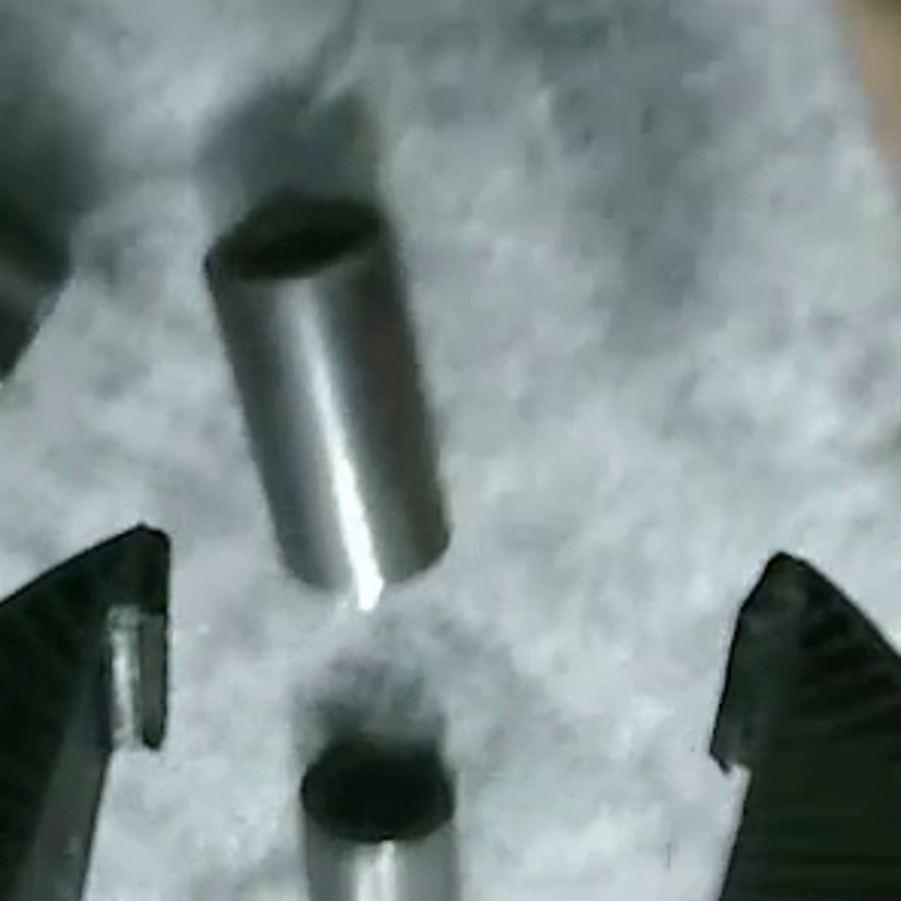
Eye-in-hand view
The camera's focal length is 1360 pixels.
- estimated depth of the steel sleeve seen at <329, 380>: 5 in.
